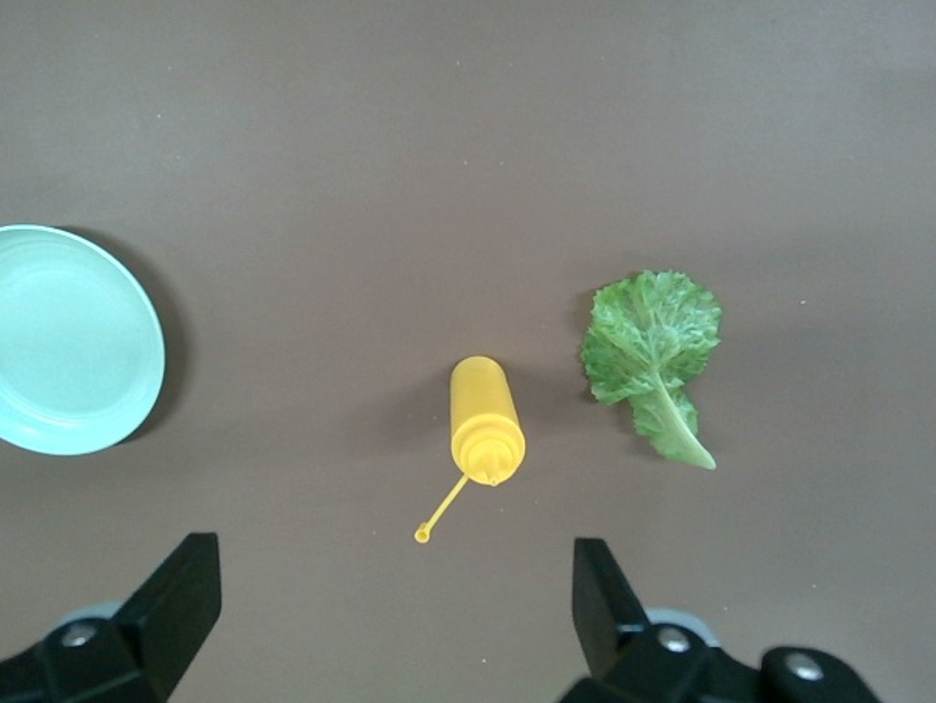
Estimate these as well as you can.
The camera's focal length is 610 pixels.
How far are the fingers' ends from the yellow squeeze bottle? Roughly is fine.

219 millimetres

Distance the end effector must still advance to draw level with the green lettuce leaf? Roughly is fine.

330 millimetres

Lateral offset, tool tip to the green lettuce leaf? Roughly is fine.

184 millimetres to the right

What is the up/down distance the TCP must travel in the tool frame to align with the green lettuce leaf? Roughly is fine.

14 millimetres up

